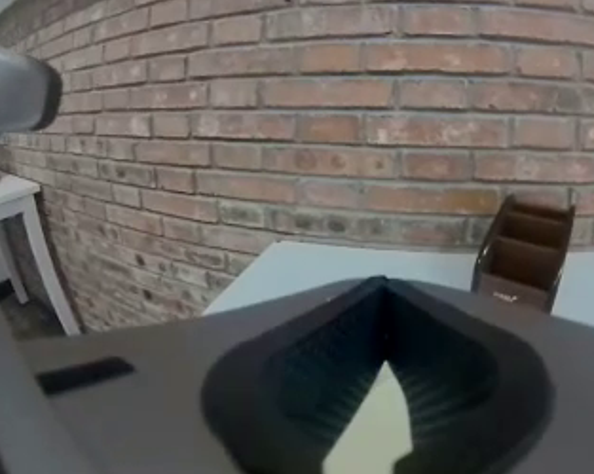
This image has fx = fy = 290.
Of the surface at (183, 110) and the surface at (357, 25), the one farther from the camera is the surface at (183, 110).
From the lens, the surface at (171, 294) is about eighty-two centimetres away.
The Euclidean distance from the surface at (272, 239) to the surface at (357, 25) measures forty-two centimetres.
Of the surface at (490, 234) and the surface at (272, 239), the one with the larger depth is the surface at (272, 239).
